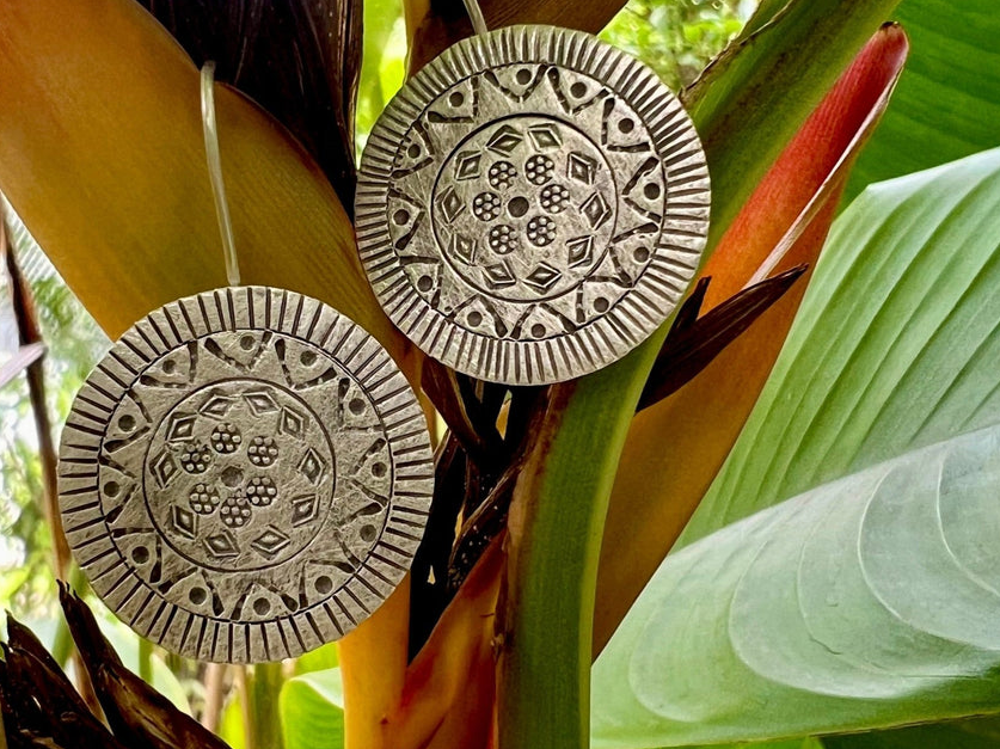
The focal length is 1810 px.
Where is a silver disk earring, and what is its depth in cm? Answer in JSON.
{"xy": [243, 470], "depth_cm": 17.1}
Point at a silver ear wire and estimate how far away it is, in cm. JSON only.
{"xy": [215, 171], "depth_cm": 16.0}
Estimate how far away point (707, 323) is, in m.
0.18
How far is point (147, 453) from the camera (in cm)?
17.0
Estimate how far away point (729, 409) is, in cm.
18.4
